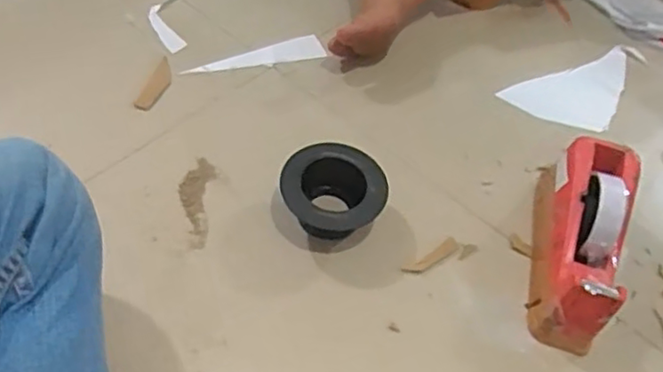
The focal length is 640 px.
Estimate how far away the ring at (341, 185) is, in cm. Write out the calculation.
Edge pixels: (279, 190), (388, 190)
Physical span ≈ 11.4 cm
Span in pixels = 388 − 279 = 109 px
Distance = focal length × physical span ÷ span in pixels = 640 × 11.4 ÷ 109 = 66.9 cm
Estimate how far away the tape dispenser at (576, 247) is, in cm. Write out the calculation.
Edge pixels: (594, 137), (569, 354)
Physical span ≈ 21.6 cm
Span in pixels = √((594 − 569)² + (354 − 137)²) = 218 px
Distance = focal length × physical span ÷ span in pixels = 640 × 21.6 ÷ 218 = 63.4 cm
